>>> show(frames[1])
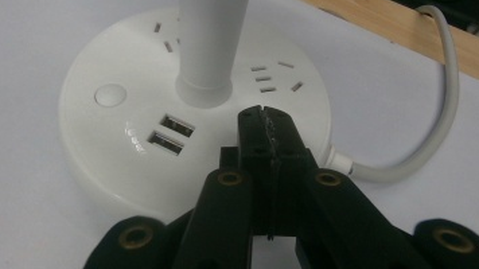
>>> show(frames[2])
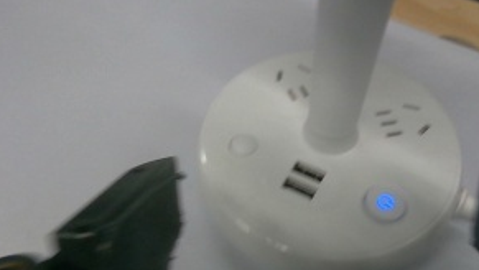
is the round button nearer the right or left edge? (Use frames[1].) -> left
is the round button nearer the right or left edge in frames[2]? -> right
